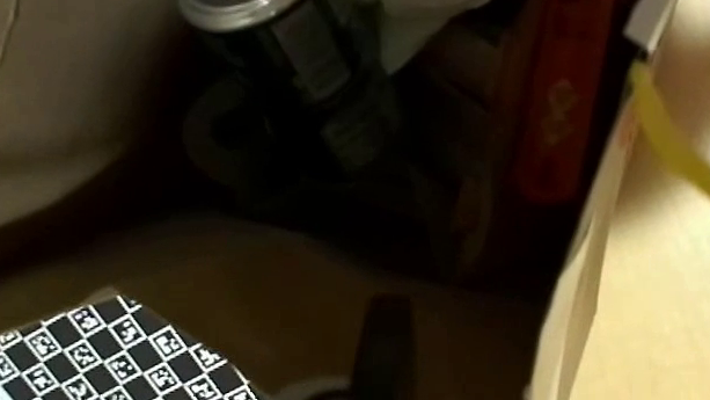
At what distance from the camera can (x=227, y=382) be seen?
588mm

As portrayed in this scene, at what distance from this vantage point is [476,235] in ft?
1.137

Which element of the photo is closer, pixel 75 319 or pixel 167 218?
pixel 167 218

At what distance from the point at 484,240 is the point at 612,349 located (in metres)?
0.264

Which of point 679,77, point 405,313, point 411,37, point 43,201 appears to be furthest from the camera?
point 679,77

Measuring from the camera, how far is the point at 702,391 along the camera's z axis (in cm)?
54.9

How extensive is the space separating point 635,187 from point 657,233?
0.035m

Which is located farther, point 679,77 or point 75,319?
point 75,319

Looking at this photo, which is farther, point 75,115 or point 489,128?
point 489,128

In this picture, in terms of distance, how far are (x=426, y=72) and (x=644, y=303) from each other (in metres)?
0.280

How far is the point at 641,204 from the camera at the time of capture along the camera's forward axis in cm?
53.5

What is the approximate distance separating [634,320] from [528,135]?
0.265 meters

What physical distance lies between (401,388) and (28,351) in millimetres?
543

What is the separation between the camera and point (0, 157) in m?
0.272

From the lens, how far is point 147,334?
0.592m

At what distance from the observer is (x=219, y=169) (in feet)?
1.218

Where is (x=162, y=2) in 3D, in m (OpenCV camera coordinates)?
(-0.067, -0.070, 0.322)

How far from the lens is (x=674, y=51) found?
508 mm

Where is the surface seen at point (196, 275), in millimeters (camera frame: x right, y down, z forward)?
(-40, 20, 228)

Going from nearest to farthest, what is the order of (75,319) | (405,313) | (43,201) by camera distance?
1. (405,313)
2. (43,201)
3. (75,319)

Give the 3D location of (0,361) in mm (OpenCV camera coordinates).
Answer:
(-240, 112, 625)

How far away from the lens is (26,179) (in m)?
0.288

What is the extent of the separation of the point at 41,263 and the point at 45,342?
0.351 meters
